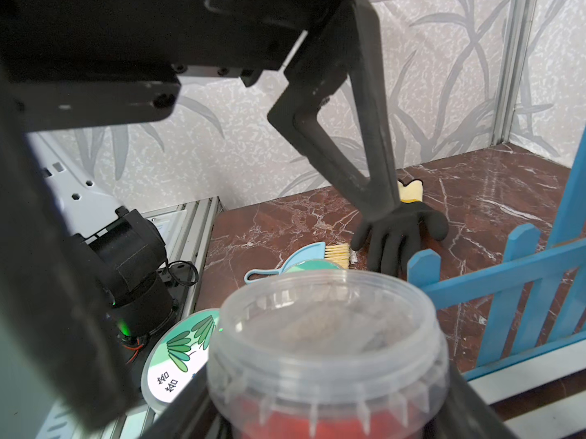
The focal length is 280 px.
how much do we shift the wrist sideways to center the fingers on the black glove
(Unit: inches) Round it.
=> right 4
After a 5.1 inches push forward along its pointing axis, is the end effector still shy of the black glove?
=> yes
